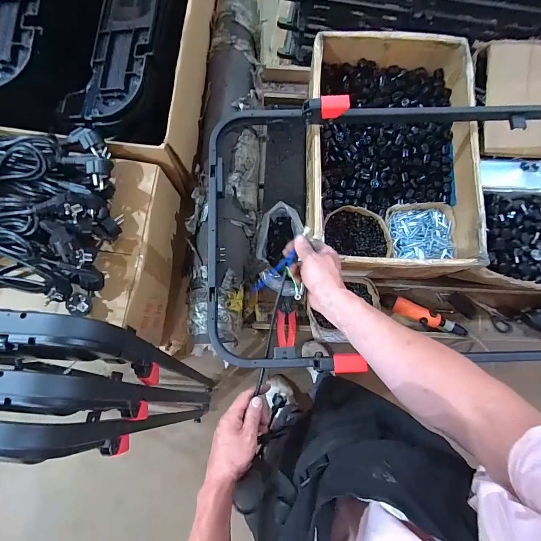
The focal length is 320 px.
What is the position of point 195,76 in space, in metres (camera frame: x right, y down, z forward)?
(-0.159, -0.410, 0.672)

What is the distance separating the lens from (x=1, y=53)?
53.5 centimetres

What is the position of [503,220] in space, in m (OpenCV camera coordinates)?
(0.564, -0.121, 0.768)

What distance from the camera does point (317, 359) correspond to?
0.527 meters

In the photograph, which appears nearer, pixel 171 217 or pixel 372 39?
pixel 171 217

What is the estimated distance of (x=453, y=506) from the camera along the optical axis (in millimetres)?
287

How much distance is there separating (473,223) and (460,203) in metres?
0.082

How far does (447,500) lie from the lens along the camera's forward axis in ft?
0.983

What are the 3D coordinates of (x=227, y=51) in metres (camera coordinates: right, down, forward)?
(-0.092, -0.473, 0.687)

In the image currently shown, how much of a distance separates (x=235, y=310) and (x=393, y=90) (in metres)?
0.663

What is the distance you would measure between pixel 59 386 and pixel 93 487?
46.61 inches

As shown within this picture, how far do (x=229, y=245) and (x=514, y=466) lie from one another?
49.7 centimetres

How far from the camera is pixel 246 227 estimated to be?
66.1 centimetres

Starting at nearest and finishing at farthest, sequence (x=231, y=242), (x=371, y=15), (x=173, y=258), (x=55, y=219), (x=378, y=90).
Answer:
(x=55, y=219), (x=231, y=242), (x=173, y=258), (x=378, y=90), (x=371, y=15)

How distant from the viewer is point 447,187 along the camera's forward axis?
2.482ft

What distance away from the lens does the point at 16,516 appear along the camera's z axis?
1.328m

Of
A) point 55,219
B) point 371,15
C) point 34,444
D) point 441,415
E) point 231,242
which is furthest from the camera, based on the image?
point 371,15

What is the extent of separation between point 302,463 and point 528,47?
1049 millimetres

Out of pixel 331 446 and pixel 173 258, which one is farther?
pixel 173 258

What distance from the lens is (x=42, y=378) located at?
1.394 feet

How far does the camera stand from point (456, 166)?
735 mm

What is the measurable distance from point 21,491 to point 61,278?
4.643 feet

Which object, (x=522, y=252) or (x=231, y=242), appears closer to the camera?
(x=231, y=242)
